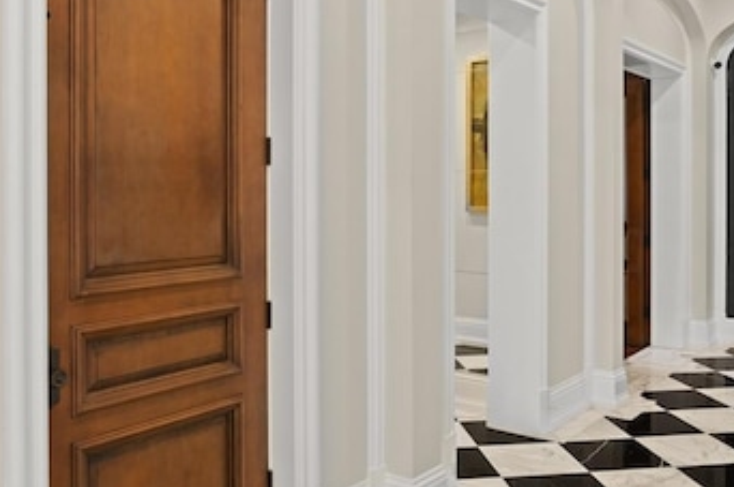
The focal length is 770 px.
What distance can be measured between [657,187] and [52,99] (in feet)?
18.1

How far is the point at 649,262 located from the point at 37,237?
18.7 feet

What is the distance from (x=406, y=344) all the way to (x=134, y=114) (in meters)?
1.39

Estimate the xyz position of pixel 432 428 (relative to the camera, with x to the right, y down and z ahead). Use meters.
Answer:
(0.27, 0.75, 3.19)

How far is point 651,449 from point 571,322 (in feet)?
2.76

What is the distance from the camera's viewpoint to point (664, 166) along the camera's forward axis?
21.0ft

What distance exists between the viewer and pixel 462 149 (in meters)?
7.15

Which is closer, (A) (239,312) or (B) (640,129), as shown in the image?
(A) (239,312)

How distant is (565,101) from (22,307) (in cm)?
331

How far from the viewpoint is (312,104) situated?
8.74 feet

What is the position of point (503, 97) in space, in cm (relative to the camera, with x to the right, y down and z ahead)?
(77, -82, 426)

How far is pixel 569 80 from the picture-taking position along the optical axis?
4.44 m

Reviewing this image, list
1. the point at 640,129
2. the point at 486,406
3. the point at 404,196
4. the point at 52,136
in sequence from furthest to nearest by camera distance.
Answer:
1. the point at 640,129
2. the point at 486,406
3. the point at 404,196
4. the point at 52,136

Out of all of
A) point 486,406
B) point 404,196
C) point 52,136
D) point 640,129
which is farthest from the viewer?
point 640,129

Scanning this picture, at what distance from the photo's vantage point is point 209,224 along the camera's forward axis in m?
2.55

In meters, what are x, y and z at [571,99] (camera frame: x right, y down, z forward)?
(1.21, -0.85, 4.46)

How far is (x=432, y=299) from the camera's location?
126 inches

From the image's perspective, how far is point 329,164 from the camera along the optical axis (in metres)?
2.78

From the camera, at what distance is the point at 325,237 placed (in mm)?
2781

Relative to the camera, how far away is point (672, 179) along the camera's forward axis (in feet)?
20.9

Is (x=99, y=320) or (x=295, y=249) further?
(x=295, y=249)

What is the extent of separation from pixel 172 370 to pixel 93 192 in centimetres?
63
